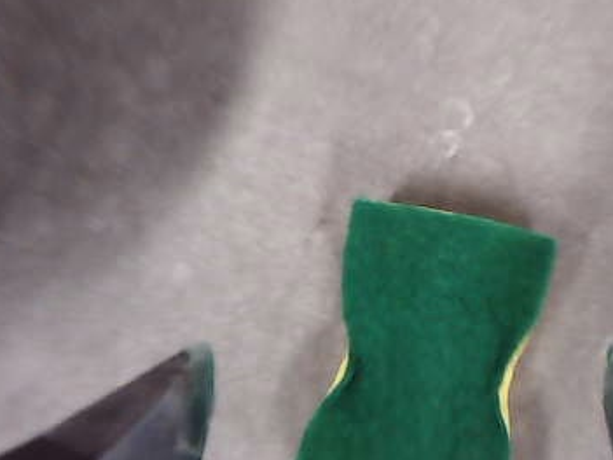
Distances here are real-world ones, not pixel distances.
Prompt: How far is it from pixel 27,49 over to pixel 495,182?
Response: Somewhere around 19.3 cm.

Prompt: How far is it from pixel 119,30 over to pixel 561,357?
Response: Somewhere around 21.1 cm.

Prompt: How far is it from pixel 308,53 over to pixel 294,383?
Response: Somewhere around 12.5 cm.

